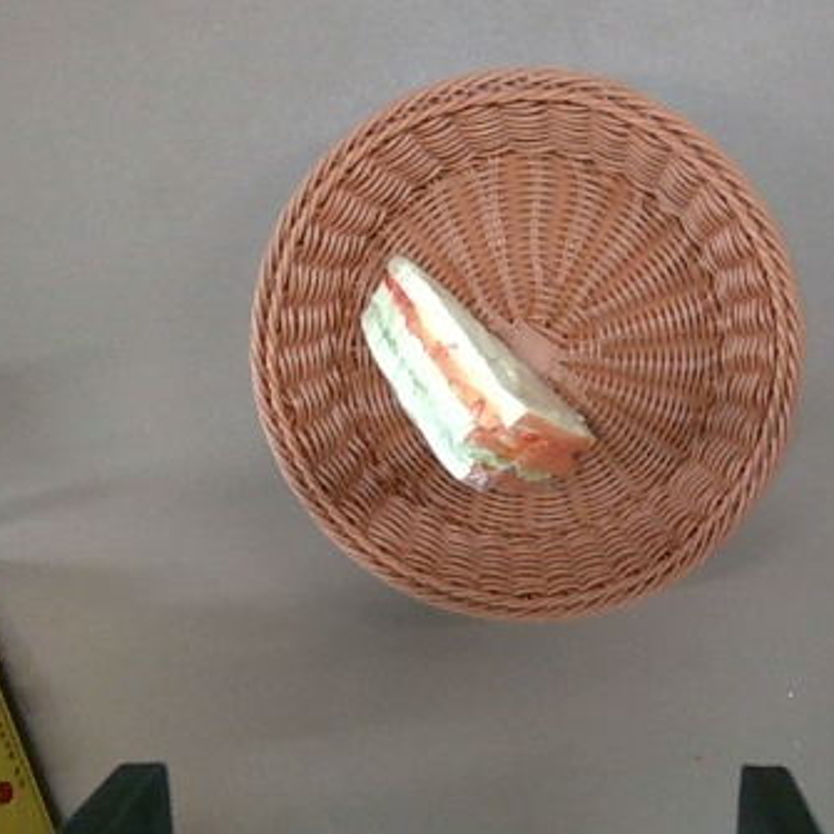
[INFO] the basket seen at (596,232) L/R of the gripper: right
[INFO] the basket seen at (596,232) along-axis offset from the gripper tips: 0.398 m
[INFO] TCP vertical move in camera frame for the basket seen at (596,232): up
